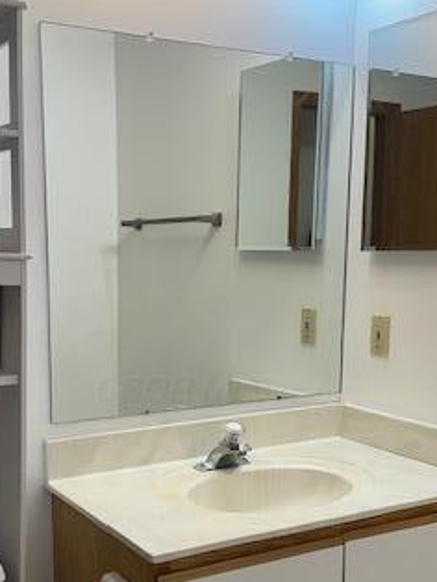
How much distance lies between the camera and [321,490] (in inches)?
84.0

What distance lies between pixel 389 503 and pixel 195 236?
2.77ft

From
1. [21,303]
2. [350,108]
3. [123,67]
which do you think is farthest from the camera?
[350,108]

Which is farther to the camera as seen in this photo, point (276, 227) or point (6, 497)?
point (276, 227)

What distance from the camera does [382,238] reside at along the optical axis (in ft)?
7.63

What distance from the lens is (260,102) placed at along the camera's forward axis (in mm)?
2307

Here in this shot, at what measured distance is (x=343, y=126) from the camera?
2.47m

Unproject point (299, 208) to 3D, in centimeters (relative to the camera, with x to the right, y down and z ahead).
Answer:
(23, -23, 241)

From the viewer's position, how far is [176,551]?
154 cm

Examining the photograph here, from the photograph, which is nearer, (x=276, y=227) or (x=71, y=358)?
(x=71, y=358)

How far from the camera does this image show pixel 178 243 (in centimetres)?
218

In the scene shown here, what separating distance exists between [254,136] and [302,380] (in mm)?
702

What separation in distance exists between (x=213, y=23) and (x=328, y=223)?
0.64m

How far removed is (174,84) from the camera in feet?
7.07

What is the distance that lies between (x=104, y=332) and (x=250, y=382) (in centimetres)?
49

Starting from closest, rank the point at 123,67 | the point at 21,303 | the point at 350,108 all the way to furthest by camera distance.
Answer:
the point at 21,303 < the point at 123,67 < the point at 350,108

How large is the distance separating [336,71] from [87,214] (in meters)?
0.89

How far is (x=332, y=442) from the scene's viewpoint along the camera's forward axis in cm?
243

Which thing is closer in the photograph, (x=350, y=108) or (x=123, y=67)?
(x=123, y=67)

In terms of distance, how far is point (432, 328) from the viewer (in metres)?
2.21

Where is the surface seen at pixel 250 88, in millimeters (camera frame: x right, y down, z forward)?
(84, -532, 2283)

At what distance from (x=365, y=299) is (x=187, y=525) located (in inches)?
39.6

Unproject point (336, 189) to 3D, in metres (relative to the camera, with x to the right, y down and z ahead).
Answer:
(0.34, -0.29, 2.48)
